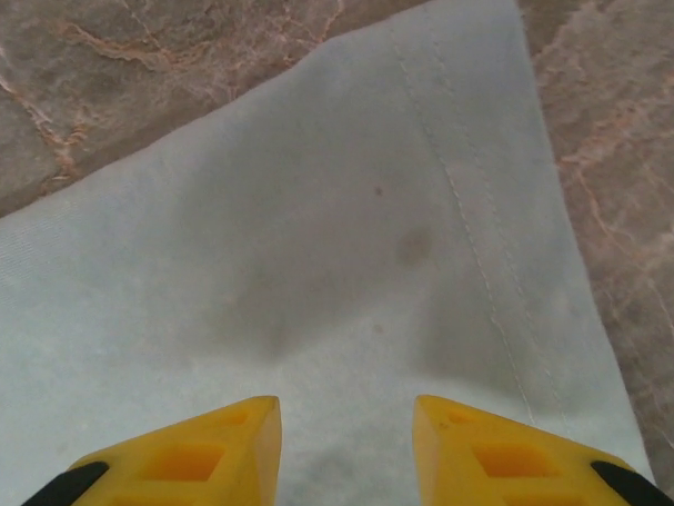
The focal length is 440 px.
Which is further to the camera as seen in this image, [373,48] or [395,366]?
[395,366]

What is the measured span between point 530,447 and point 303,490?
7.9 centimetres

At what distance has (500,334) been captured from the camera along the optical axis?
10.8 cm

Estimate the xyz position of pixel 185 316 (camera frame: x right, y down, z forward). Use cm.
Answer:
(-3.8, 1.6, 10.9)

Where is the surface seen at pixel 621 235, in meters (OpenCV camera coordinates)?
(0.066, -0.004, 0.099)

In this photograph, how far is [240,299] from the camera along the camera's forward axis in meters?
0.11

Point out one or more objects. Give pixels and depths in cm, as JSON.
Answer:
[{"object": "stitched hem", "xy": [474, 235], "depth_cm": 10.0}, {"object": "t-shirt", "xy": [298, 268], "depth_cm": 10.4}, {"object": "tabletop", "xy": [153, 56], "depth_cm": 9.1}]

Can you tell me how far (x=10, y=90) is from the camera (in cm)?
9.4

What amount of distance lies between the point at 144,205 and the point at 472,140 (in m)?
0.07

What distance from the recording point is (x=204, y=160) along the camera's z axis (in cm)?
9.7

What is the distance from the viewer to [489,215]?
0.10 m

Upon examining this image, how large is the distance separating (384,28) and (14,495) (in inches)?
6.36

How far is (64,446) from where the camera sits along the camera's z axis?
4.83 inches

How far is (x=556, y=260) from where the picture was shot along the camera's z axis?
0.333 ft

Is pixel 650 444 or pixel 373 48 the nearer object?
pixel 373 48

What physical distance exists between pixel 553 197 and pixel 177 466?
0.305 feet

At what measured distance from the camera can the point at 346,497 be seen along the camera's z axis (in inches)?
4.94
